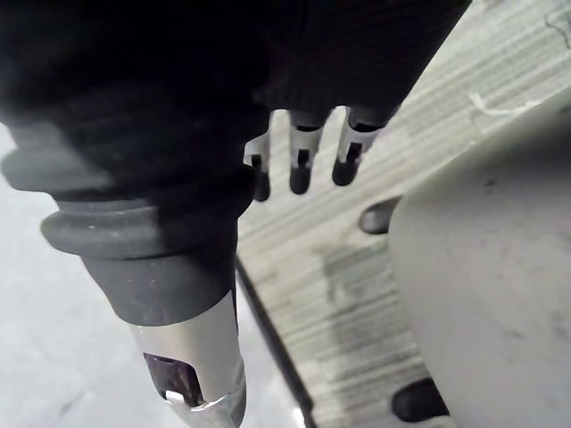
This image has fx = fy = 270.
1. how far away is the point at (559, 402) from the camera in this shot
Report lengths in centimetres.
10.7 centimetres.
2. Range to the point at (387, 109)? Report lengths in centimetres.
9.7 centimetres.
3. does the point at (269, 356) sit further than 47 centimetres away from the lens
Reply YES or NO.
YES.
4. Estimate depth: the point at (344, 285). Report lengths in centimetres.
62.1 centimetres.
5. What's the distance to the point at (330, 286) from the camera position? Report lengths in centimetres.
62.8 centimetres.
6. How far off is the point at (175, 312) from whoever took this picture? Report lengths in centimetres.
7.0 centimetres.
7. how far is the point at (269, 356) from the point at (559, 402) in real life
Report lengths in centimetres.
56.2 centimetres.
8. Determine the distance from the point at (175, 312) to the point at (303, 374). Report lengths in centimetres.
66.0 centimetres.
